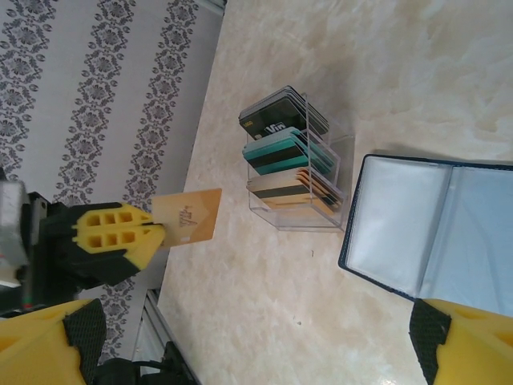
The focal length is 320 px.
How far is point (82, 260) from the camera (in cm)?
22.7
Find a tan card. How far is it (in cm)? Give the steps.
Position in the image: (187, 214)
Edges: (153, 222), (216, 215)
Apparent span = sqrt((216 - 153)^2 + (222 - 215)^2) = 63 px
Physical span ≈ 5.3 cm
Depth = focal length * physical span / apparent span = 320 * 5.3 / 63 = 26.9 cm
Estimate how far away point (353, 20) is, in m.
0.337
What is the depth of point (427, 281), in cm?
21.4
